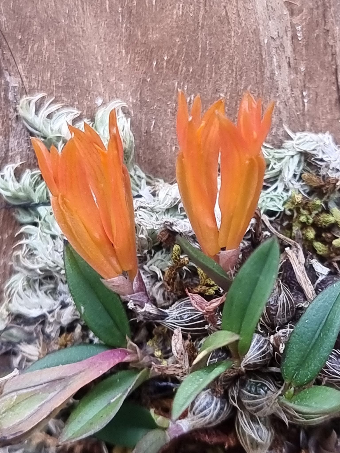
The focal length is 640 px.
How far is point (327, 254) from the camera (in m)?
0.136
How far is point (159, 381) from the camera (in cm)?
12.8
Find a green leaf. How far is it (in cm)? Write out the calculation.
Position in the image: (250, 292)
Edges: (239, 353), (272, 237)
Size in pixels = √((272 - 239)² + (353 - 237)²) = 121 px
Real size ≈ 2.1 cm
Depth = focal length × real size / size in pixels = 640 × 2.1 / 121 = 11.1 cm
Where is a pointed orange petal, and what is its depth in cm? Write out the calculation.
Position in the image: (120, 208)
Edges: (112, 135), (127, 269)
Size in pixels = √((127 - 112)² + (269 - 135)²) = 135 px
Real size ≈ 2.4 cm
Depth = focal length × real size / size in pixels = 640 × 2.4 / 135 = 11.4 cm
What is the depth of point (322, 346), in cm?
11.1
